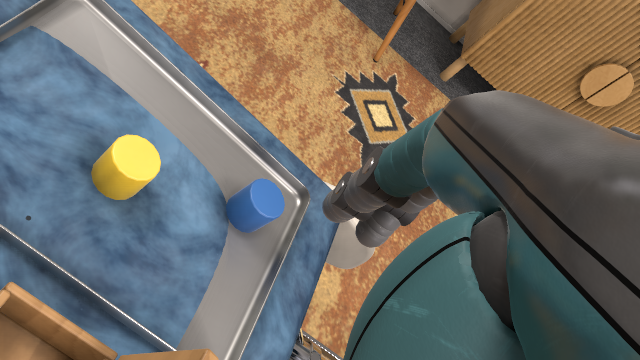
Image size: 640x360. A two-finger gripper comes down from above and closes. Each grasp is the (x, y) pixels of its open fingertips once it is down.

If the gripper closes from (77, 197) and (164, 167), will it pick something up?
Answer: Yes

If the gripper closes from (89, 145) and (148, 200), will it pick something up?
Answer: Yes

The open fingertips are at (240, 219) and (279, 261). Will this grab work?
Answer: No

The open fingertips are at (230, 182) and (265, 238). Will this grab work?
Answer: Yes

